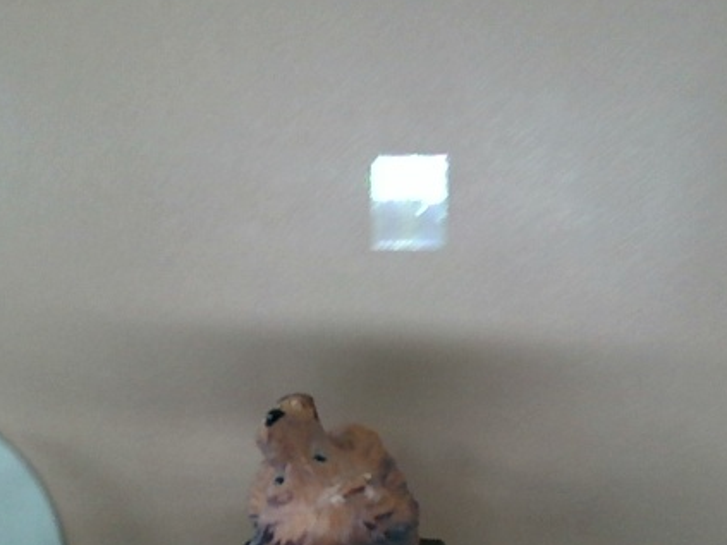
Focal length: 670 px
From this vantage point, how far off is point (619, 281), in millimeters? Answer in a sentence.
Point (619, 281) has a depth from the camera of 217 millimeters.
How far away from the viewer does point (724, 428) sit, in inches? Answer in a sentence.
Relative to the camera, point (724, 428) sits at a depth of 8.4 inches.
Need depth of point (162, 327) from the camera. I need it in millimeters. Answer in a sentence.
Along the camera's viewing axis, point (162, 327) is 231 millimeters out.
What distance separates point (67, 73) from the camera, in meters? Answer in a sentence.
Seen from the camera, point (67, 73) lies at a depth of 0.233 meters.
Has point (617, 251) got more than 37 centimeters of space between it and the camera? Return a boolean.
false
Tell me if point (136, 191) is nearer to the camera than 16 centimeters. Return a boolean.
false
